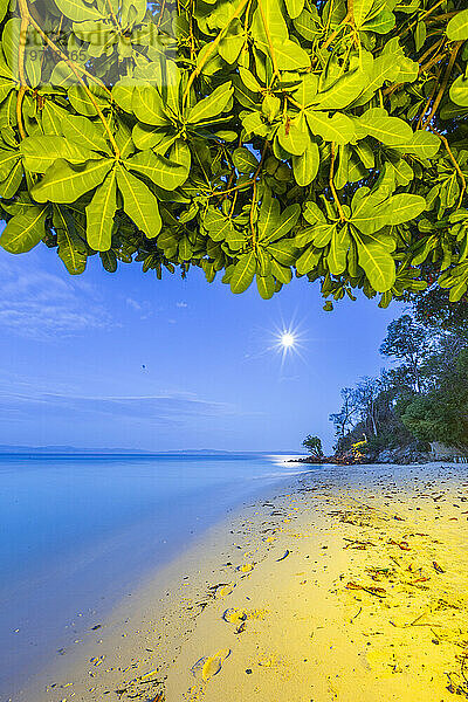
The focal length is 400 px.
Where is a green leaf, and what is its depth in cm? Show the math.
Position in the image: (102, 214)
Edges: (96, 250), (112, 169)
Apparent span = sqrt((112 - 96)^2 + (250 - 169)^2) = 83 px
True span ≈ 18.0 cm
Distance = focal length * true span / apparent span = 400 * 18.0 / 83 = 86.7 cm
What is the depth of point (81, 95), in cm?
86.8
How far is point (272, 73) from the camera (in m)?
0.803
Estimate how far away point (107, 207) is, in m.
0.864
